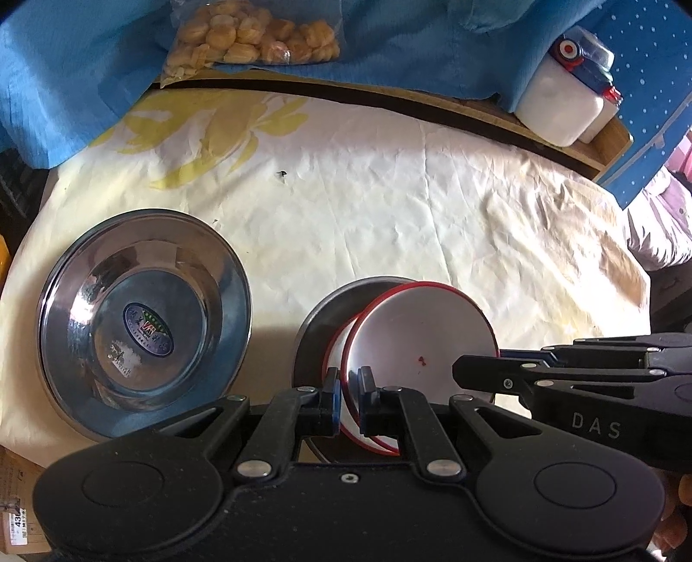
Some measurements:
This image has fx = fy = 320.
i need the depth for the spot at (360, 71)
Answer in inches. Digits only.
10.5

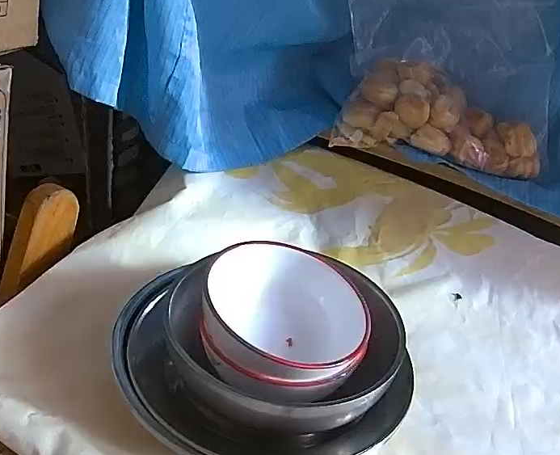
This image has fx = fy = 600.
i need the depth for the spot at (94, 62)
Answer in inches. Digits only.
14.5

